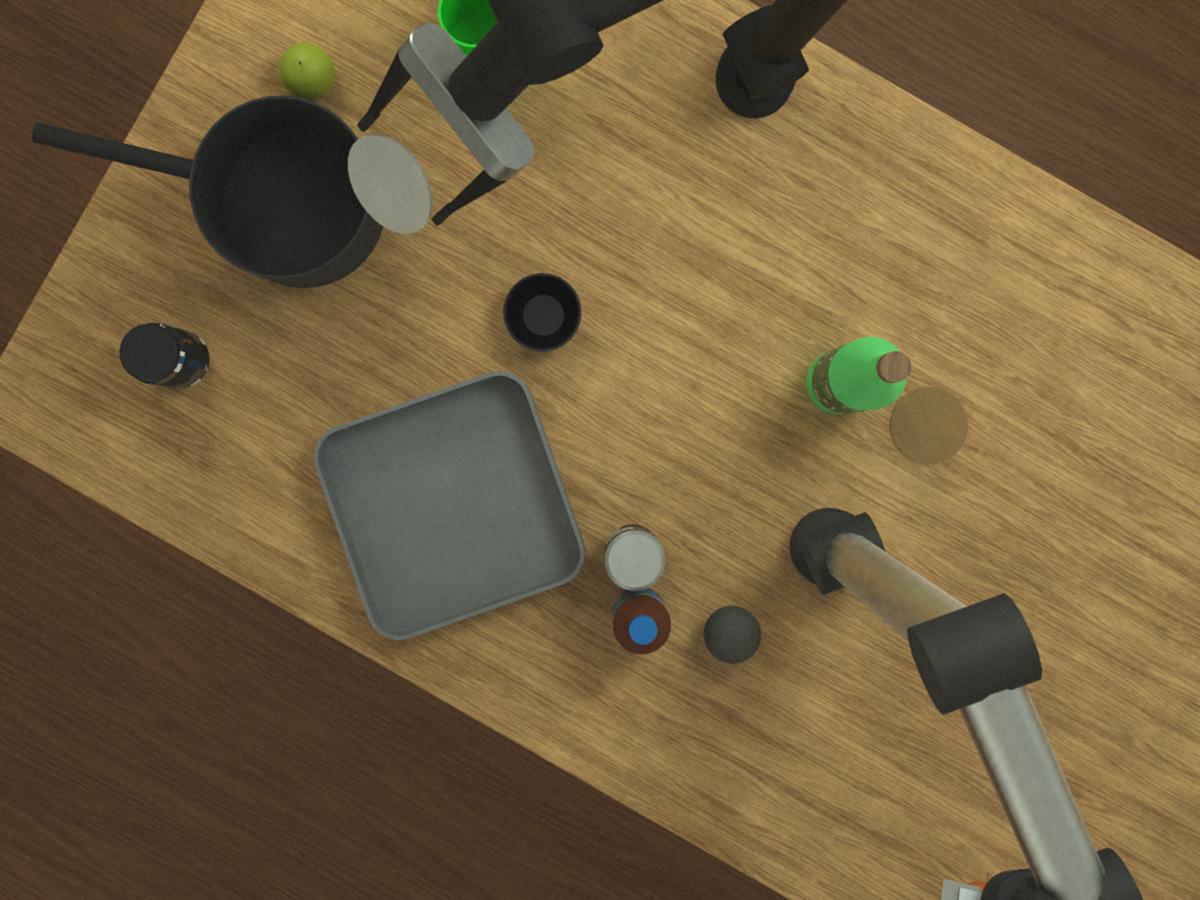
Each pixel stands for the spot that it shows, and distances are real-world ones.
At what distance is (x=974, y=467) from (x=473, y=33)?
0.78 m

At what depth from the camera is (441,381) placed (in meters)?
1.56

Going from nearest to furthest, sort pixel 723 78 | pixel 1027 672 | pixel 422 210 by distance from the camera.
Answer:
pixel 1027 672 < pixel 422 210 < pixel 723 78

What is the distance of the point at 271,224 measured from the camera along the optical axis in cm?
155.6

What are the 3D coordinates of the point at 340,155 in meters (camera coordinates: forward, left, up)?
(1.555, 0.305, 0.347)

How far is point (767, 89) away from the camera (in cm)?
144.8

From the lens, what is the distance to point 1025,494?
5.121 ft

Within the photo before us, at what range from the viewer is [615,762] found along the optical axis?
1562 millimetres

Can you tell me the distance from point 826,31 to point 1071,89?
1.497 ft

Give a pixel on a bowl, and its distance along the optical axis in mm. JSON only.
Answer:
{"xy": [542, 312], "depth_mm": 1556}

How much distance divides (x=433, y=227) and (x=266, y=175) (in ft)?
0.67

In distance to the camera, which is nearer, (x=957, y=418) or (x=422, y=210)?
(x=422, y=210)

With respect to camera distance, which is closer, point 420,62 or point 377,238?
point 420,62

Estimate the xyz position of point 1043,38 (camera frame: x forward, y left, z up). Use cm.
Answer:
(239.4, -80.3, 74.5)

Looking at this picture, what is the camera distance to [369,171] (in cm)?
128.3

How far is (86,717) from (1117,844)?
1.76 metres

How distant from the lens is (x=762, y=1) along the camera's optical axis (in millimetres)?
2394

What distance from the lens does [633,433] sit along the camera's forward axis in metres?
1.56
